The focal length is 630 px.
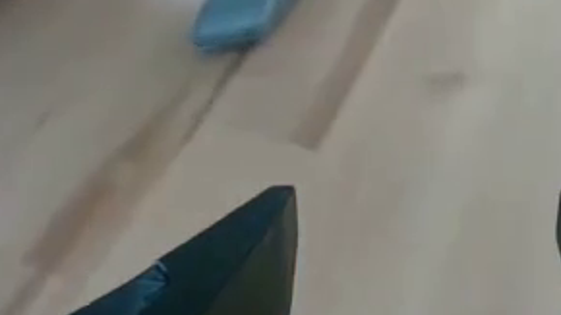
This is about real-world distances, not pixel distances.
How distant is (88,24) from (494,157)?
17.4cm

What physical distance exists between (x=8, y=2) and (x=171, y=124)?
0.12m

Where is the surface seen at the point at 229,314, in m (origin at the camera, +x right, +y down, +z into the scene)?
(-0.005, 0.017, 0.074)

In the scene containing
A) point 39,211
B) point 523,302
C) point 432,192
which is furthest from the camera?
point 39,211

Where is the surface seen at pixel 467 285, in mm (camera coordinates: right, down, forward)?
(50, 34, 165)

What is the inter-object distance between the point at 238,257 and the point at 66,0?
233mm

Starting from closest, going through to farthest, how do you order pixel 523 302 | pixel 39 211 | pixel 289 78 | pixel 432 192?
pixel 523 302 → pixel 432 192 → pixel 39 211 → pixel 289 78

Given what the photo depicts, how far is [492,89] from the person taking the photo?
0.684 ft

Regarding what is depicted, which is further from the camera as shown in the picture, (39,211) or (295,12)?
(295,12)

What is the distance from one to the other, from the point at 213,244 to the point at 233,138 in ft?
0.43

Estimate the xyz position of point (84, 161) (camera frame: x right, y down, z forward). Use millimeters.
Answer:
(-63, 1, 217)

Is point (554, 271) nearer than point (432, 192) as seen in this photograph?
Yes

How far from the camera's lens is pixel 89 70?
0.25m

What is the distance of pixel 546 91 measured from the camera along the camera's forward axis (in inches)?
8.02

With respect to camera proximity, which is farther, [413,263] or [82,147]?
[82,147]

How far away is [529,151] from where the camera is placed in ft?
0.62

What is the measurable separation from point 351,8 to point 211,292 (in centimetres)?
19.6

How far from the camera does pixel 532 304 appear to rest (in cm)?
15.8

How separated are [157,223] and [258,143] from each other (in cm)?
4.0

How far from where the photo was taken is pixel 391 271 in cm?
17.2

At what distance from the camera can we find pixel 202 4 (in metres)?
0.24

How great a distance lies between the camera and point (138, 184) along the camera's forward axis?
0.680 ft

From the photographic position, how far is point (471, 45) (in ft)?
0.74
